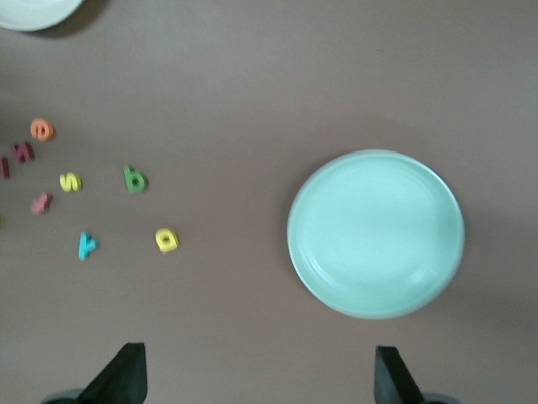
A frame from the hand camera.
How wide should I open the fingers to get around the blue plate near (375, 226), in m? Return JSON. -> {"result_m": 0.20}
